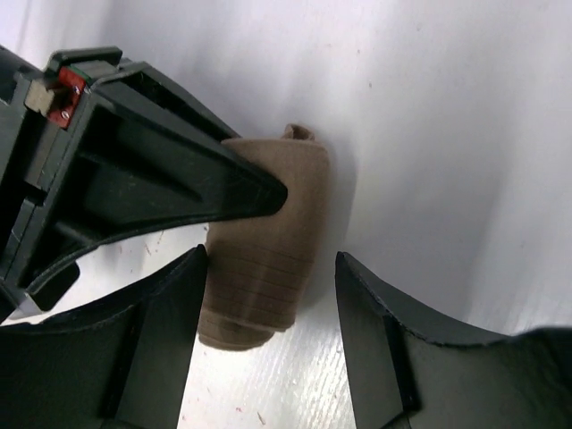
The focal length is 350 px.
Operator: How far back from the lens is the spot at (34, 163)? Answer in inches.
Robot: ~4.9 in
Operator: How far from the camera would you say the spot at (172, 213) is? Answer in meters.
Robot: ~0.146 m
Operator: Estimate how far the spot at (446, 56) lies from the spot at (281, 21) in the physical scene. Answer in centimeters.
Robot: ~9.3 cm
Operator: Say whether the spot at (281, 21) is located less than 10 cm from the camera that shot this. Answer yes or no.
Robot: No
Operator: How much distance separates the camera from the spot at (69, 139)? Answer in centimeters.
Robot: ~11.7 cm
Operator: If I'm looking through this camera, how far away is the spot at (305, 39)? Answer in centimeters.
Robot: ~18.7 cm
